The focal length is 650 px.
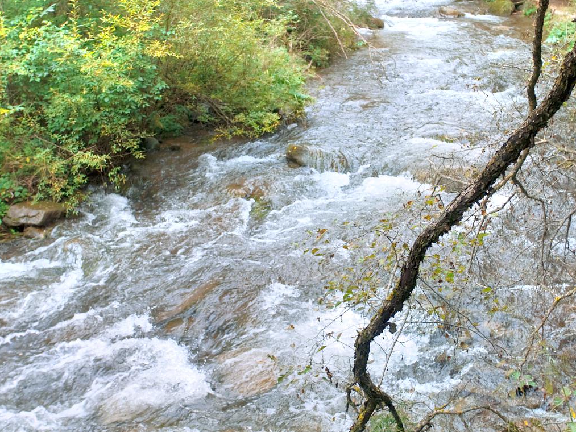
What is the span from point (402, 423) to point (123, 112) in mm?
7487

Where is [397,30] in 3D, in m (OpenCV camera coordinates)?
(3.19, -5.40, 18.64)

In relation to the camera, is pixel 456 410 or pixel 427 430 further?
pixel 456 410

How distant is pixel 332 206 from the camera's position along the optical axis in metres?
9.10

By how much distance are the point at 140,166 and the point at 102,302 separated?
369cm

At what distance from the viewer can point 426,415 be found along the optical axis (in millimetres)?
4261

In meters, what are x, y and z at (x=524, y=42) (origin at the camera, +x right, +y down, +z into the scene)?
(5.96, -4.38, 16.07)

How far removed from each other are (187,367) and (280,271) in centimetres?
180

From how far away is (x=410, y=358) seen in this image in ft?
20.0

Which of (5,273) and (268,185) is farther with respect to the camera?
(268,185)

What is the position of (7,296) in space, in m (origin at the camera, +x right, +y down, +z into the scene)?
(-3.22, 0.91, 7.64)

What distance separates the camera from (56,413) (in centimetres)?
591

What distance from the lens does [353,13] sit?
17036 millimetres

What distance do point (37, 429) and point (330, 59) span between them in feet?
40.4

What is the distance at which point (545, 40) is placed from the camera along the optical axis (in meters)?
13.2

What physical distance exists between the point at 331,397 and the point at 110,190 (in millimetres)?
5637

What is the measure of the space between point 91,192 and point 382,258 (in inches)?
216

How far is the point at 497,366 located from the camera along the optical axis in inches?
229

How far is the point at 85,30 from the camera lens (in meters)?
10.4

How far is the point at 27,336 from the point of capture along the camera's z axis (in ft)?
22.8

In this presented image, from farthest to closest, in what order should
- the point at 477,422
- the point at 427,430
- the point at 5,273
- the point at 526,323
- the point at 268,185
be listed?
the point at 268,185
the point at 5,273
the point at 526,323
the point at 477,422
the point at 427,430

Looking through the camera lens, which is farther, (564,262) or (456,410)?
(564,262)

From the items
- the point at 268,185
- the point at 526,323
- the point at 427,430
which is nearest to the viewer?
the point at 427,430
